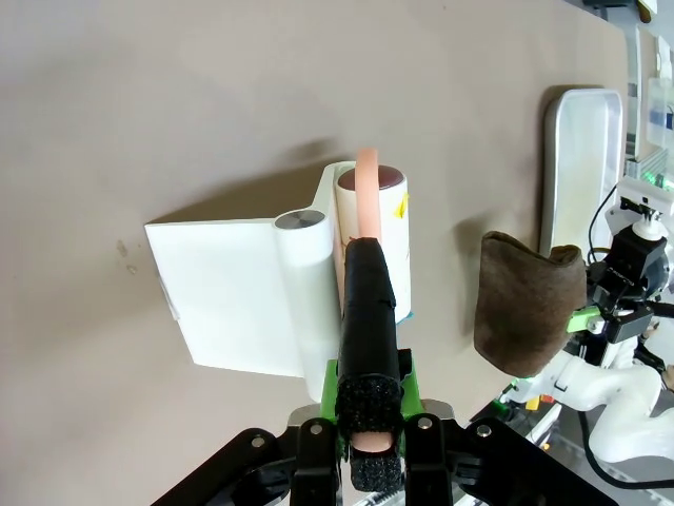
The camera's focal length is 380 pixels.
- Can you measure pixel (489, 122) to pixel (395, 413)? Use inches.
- approx. 12.7 inches
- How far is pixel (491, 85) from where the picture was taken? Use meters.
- approx. 0.325 meters
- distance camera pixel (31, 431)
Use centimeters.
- approx. 18.6 centimeters
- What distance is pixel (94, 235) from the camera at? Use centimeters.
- approx. 18.5 centimeters
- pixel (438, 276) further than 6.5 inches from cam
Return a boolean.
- true
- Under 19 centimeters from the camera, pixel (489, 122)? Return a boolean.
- false
